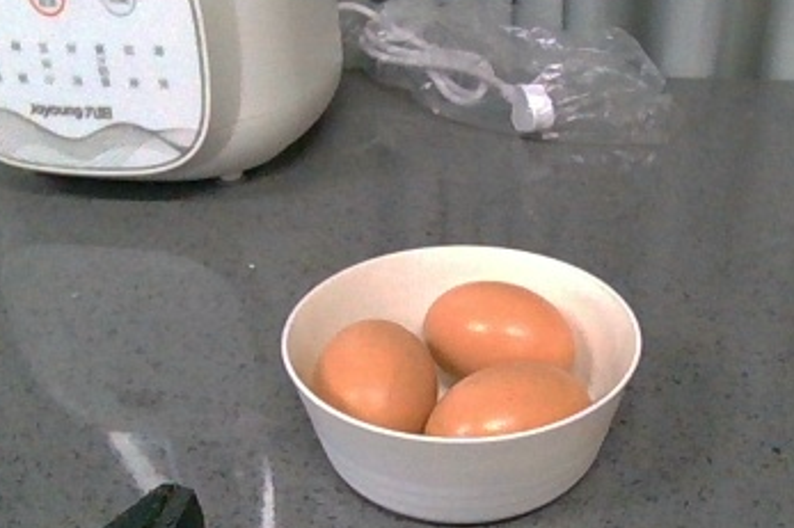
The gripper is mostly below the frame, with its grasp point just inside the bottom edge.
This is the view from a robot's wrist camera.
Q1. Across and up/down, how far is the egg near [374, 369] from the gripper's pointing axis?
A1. You'd move 4.3 cm left and 9.5 cm down.

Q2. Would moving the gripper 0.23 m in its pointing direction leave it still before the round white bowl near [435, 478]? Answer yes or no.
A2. No

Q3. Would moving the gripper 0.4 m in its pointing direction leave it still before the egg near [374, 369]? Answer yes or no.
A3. No

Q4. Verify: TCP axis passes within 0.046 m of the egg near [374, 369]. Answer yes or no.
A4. No

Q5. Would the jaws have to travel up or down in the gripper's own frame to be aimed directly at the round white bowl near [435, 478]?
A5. Go down.

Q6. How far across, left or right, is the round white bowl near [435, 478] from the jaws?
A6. That's 2.2 cm left.

